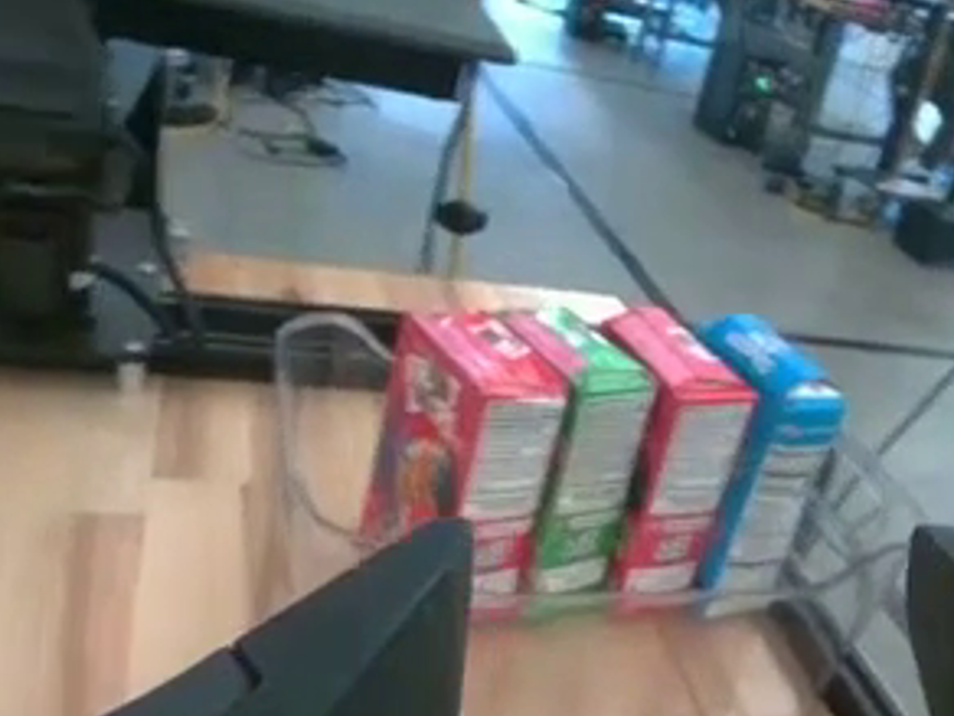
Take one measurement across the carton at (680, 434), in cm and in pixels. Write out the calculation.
Actual size ≈ 12.6 cm
Endpoints: (678, 321), (685, 589)
Size in the image = sqrt((685 - 678)^2 + (589 - 321)^2) = 268 px
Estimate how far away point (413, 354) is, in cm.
44.6
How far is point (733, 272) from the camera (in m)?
3.57
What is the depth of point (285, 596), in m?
0.46
